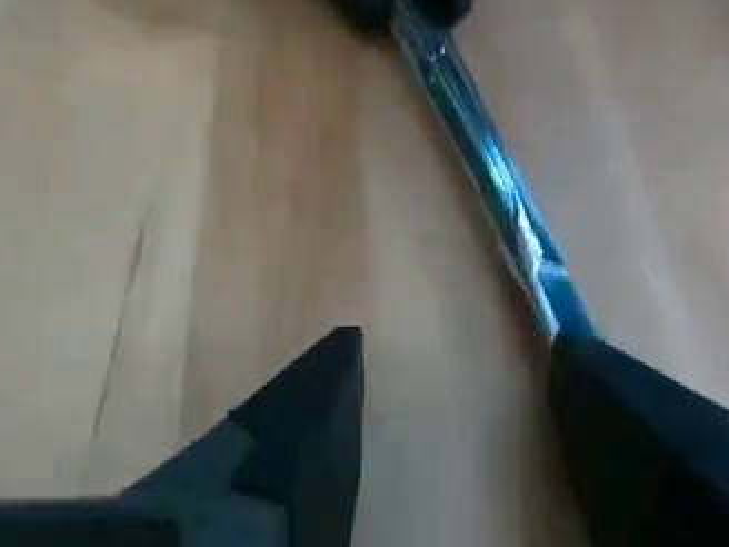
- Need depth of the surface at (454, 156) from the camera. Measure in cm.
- Depth: 14.6 centimeters.
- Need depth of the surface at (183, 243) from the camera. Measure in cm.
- Depth: 12.6 centimeters.
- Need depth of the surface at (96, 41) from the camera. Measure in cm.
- Depth: 14.8 centimeters.
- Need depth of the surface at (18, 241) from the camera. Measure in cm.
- Depth: 12.1 centimeters.
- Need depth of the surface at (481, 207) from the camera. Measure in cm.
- Depth: 14.0 centimeters.
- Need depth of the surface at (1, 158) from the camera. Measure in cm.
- Depth: 12.9 centimeters.
